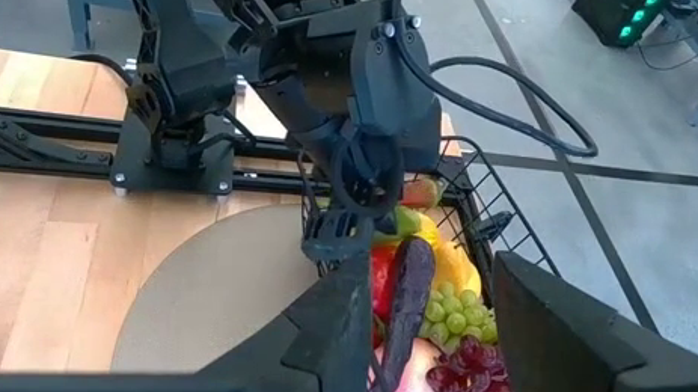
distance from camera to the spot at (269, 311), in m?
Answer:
Close to 0.506 metres.
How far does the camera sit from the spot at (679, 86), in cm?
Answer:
The spot at (679, 86) sits about 313.8 centimetres away.
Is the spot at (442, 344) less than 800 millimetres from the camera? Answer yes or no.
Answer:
Yes.
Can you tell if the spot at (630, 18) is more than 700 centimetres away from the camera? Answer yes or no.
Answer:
No.
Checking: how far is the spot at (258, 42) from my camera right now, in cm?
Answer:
Depth: 33.2 centimetres.
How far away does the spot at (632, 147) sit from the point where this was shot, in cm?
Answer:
It's roughly 251.7 centimetres from the lens.
